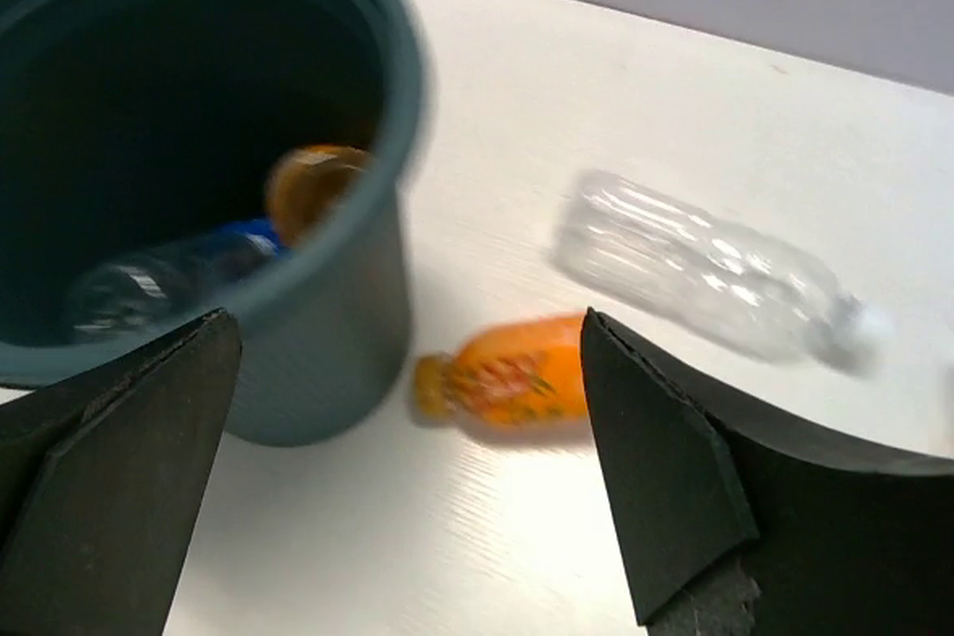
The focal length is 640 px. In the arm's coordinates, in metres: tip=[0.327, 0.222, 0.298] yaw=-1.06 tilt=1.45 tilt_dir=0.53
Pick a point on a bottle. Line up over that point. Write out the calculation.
Bottle: pixel (516, 375)
Going straight down, the gripper lands at: (467, 526)
Error right in the picture ≈ 0.033 m
Error up in the picture ≈ 0.069 m
Picture right, in the arm's axes = (cos(yaw), sin(yaw)) = (cos(-1.06), sin(-1.06)) = (0.489, -0.872)
Picture up, in the arm's axes = (-sin(yaw), cos(yaw)) = (0.872, 0.489)
Move = error right · picture right + error up · picture up = 0.033 · (0.489, -0.872) + 0.069 · (0.872, 0.489) = (0.076, 0.005) m
Goal = tip + move = (0.327, 0.222) + (0.076, 0.005) = (0.403, 0.227) m
Length of the move = √(0.076² + 0.005²) = 0.076 m
Lined up before moving (within 0.02 m)? 0.076 ≥ 0.02, so no
